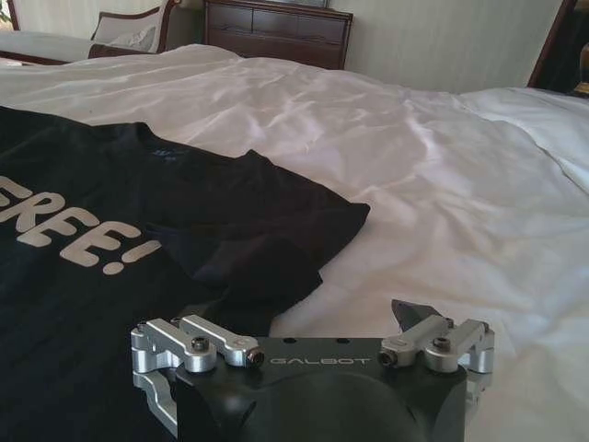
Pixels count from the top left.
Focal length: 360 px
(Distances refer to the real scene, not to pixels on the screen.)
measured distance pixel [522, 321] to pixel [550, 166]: 17 in
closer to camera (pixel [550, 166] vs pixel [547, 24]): pixel [550, 166]
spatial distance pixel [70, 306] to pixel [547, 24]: 146 in
